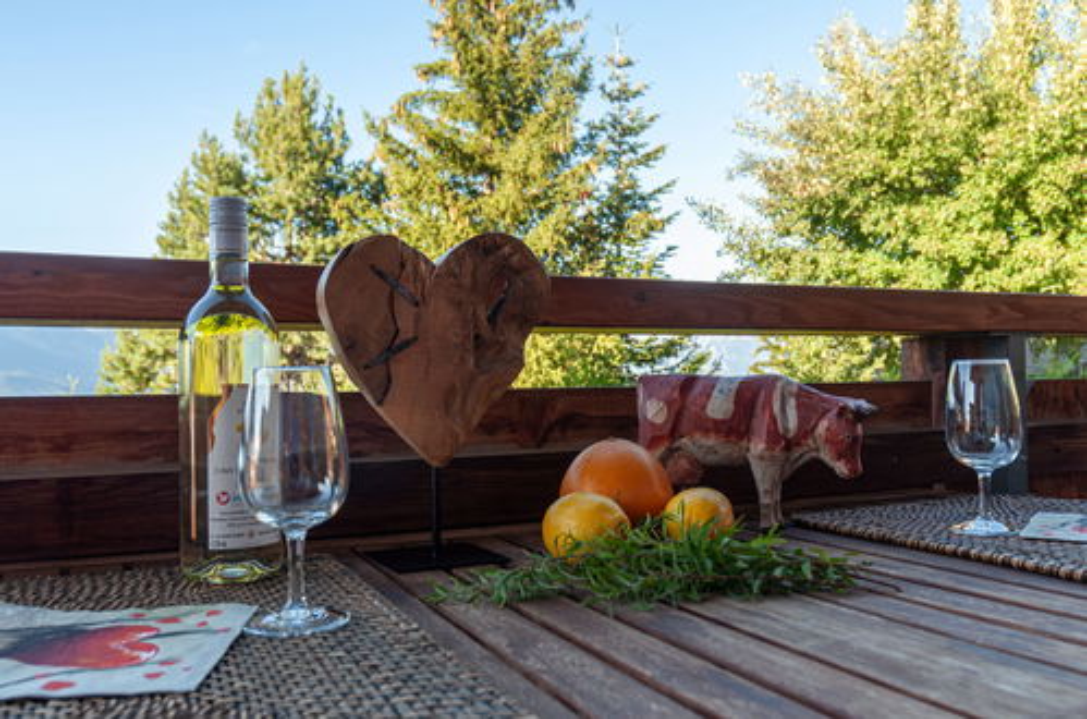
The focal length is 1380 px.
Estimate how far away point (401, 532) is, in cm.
134.6
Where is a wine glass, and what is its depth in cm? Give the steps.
Location: (295, 478)
Opposite edges: (292, 367), (297, 635)
Apparent size = sqrt((297 - 292)^2 + (635 - 367)^2) = 268 px
Real size: about 18.2 cm
Distance = focal length * real size / apparent size = 1380 * 18.2 / 268 = 93.7 cm
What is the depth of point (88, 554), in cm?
122.9
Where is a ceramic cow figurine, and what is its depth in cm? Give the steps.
Location: (748, 430)
Opposite edges: (639, 419), (861, 439)
Apparent size = sqrt((861 - 639)^2 + (439 - 419)^2) = 223 px
Real size: about 20.8 cm
Distance = focal length * real size / apparent size = 1380 * 20.8 / 223 = 128.7 cm
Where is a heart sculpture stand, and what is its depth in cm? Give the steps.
Location: (432, 351)
Opposite edges: (423, 256), (432, 565)
Apparent size = sqrt((432 - 423)^2 + (565 - 256)^2) = 309 px
Real size: about 26.7 cm
Distance = focal length * real size / apparent size = 1380 * 26.7 / 309 = 119.2 cm
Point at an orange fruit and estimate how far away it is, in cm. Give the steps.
Location: (619, 478)
Opposite edges: (571, 462), (672, 493)
Apparent size = sqrt((672 - 571)^2 + (493 - 462)^2) = 106 px
Real size: about 9.2 cm
Distance = focal length * real size / apparent size = 1380 * 9.2 / 106 = 119.8 cm
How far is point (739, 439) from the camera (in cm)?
129.5
